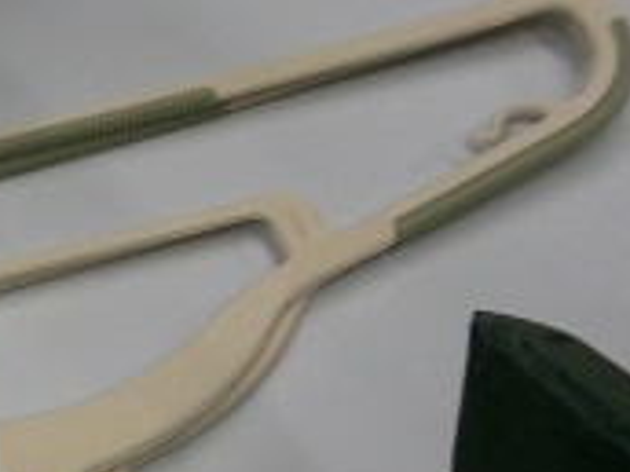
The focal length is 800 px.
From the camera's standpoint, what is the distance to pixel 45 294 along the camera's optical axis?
0.681ft

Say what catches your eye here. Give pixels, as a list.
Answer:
- hangers (115, 429)

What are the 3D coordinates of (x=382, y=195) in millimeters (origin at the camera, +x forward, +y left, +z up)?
(243, -18, 11)

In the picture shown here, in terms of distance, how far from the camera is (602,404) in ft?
0.266

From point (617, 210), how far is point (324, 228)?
0.268 ft

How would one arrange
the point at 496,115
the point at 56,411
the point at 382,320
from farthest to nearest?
the point at 496,115
the point at 382,320
the point at 56,411

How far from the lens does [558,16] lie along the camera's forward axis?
0.300 meters

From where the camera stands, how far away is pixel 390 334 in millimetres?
206

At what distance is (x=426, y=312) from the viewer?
0.212 meters

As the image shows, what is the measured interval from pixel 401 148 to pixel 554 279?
0.064 m

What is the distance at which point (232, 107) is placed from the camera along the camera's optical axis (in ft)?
0.877

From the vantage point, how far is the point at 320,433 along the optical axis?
18.4cm

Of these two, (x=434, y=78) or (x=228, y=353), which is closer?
(x=228, y=353)

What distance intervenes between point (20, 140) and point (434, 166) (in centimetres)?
12.8

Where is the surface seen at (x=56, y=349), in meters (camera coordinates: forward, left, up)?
(0.195, 0.066, -0.029)

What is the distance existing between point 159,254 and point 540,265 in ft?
0.335

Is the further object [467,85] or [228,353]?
[467,85]

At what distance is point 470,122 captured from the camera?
26.9cm
